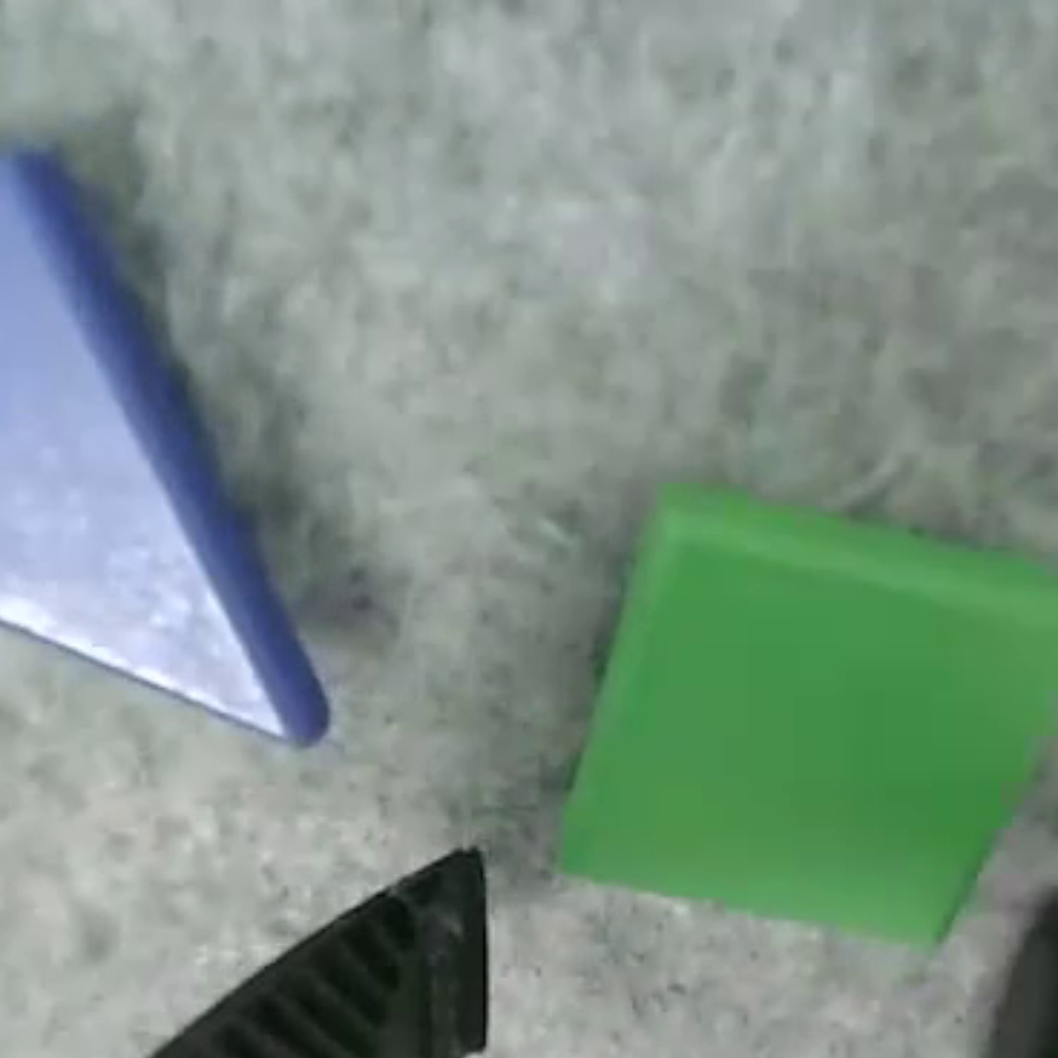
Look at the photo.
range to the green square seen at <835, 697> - 10cm.
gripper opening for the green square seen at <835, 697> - 3cm.
